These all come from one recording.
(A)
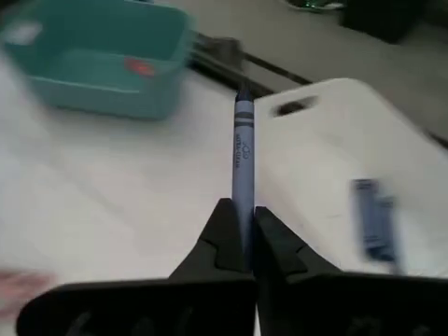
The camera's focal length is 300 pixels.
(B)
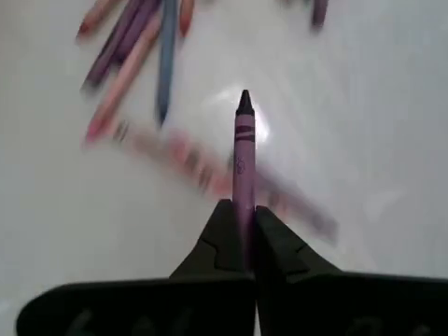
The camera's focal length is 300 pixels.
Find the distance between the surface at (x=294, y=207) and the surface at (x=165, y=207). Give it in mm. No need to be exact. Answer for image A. Approx. 140 millimeters
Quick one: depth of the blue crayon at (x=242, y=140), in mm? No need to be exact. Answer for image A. Approx. 106 millimeters
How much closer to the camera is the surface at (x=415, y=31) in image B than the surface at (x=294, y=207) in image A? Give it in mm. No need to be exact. 80 millimeters
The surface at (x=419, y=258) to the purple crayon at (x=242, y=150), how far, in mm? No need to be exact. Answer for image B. Approx. 184 millimeters
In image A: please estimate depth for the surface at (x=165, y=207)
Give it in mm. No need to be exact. Approx. 333 millimeters
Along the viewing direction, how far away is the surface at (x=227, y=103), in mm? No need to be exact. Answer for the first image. Approx. 451 millimeters
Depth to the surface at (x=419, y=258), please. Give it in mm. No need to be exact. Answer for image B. Approx. 214 millimeters
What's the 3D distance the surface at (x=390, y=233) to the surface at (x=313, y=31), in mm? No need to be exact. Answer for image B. Approx. 158 millimeters
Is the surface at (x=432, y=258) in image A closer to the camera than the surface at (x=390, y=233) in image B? No
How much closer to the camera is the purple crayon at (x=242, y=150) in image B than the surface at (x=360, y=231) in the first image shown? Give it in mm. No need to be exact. 207 millimeters
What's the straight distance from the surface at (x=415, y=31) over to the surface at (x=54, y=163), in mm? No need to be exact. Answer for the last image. Approx. 287 millimeters
